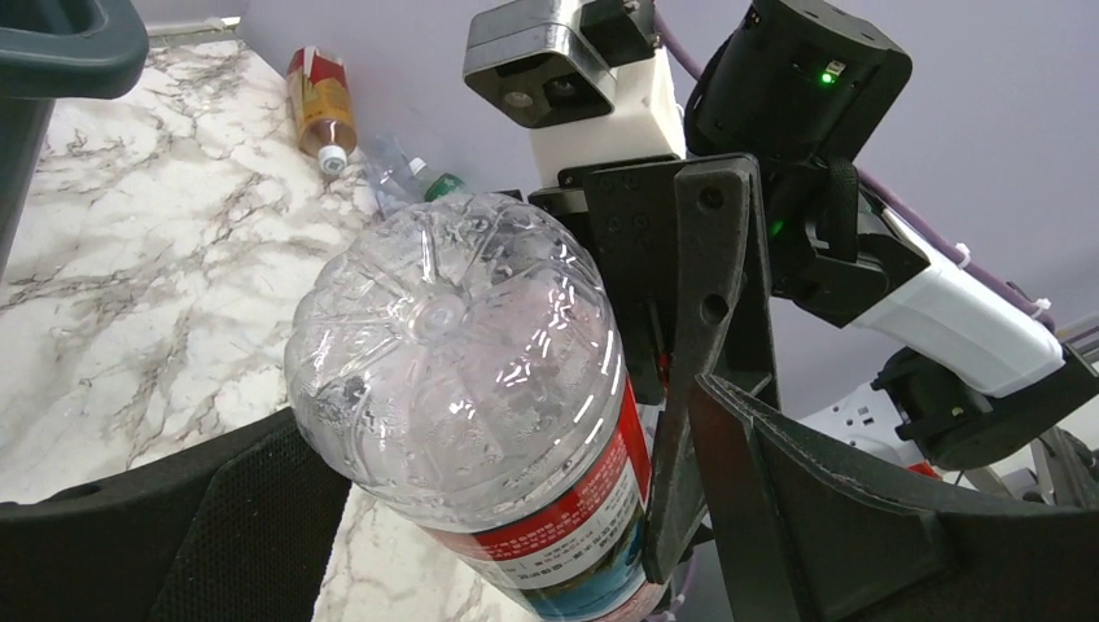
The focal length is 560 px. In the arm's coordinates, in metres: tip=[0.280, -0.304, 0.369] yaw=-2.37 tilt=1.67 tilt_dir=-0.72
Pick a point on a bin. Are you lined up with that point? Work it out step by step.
Bin: pixel (74, 42)
Spot straight below the gripper: below the picture
Error right in the picture ~ -0.131 m
Error up in the picture ~ 0.052 m
Picture right, in the arm's axes = (cos(yaw), sin(yaw)) = (cos(-2.37), sin(-2.37)) = (-0.717, -0.697)
Picture up, in the arm's axes = (-sin(yaw), cos(yaw)) = (0.697, -0.717)
Move = error right * picture right + error up * picture up = -0.131 * (-0.717, -0.697) + 0.052 * (0.697, -0.717) = (0.130, 0.054) m
Goal = tip + move = (0.280, -0.304) + (0.130, 0.054) = (0.410, -0.250) m
Length of the move = sqrt(0.130**2 + 0.054**2) = 0.141 m
Lined up (within 0.02 m)? 0.141 >= 0.02, so no
